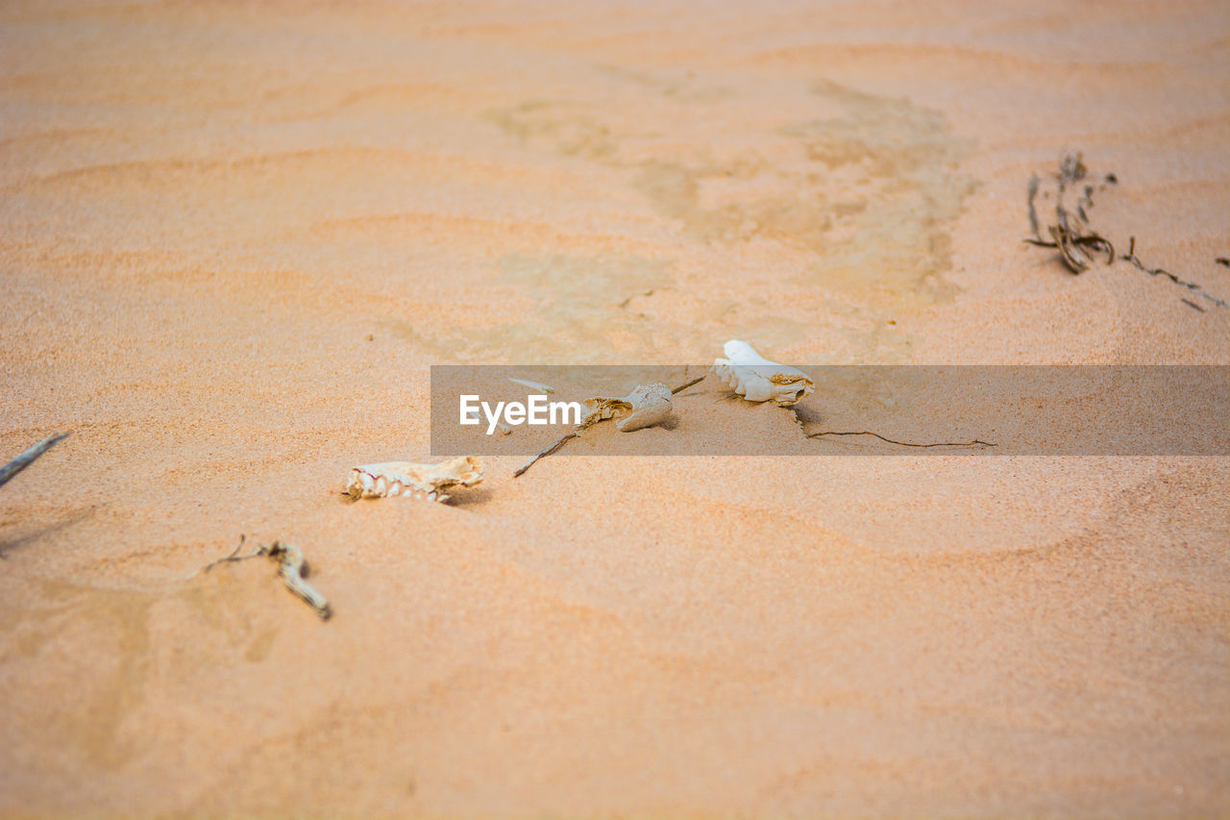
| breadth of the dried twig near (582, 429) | 0.6 cm |
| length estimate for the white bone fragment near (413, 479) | 10.2 cm |
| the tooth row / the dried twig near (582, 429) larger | the dried twig |
